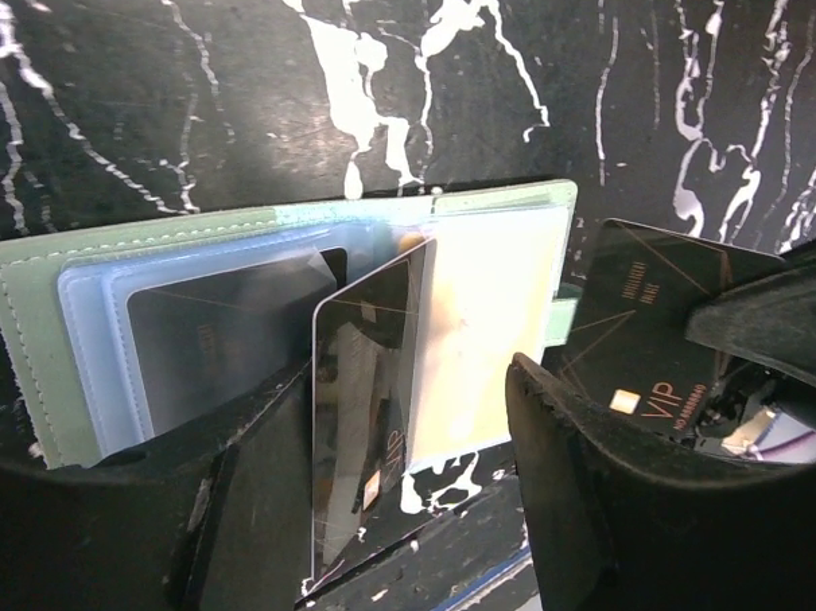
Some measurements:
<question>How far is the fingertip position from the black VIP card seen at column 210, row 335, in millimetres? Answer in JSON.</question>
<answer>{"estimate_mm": 55}</answer>
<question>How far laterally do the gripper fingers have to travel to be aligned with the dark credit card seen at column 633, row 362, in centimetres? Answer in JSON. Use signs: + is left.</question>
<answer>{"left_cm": -7.8}</answer>
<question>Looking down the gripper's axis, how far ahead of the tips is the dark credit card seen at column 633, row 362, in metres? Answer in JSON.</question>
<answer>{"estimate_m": 0.023}</answer>
